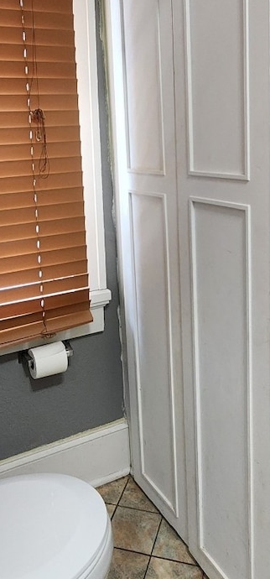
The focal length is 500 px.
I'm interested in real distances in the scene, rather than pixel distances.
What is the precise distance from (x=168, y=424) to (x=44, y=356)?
1.50 ft

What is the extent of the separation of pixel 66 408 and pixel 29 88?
1137 millimetres

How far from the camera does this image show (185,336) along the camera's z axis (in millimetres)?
1471

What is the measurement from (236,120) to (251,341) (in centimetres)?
51

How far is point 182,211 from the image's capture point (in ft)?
4.45

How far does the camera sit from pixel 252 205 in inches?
42.2

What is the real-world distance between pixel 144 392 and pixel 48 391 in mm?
342

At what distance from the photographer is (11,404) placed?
1.79 m

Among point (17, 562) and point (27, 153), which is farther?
point (27, 153)

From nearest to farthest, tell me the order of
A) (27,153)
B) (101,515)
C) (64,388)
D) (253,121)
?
1. (253,121)
2. (101,515)
3. (27,153)
4. (64,388)

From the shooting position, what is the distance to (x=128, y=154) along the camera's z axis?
162cm

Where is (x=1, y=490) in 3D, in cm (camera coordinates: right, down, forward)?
(-34, 49, 135)

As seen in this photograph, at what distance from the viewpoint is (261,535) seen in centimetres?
131

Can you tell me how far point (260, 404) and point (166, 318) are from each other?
1.49 ft

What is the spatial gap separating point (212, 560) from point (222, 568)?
2.0 inches

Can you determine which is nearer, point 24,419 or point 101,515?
point 101,515

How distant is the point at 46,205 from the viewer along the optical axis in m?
1.65

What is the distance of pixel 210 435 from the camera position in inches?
57.0

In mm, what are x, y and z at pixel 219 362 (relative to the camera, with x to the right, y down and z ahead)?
(216, 177, 1336)

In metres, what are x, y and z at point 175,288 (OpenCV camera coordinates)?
(0.12, -0.01, 1.48)

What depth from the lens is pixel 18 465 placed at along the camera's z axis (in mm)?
1852

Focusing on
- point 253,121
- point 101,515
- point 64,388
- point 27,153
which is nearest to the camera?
point 253,121

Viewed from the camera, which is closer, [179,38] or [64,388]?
[179,38]
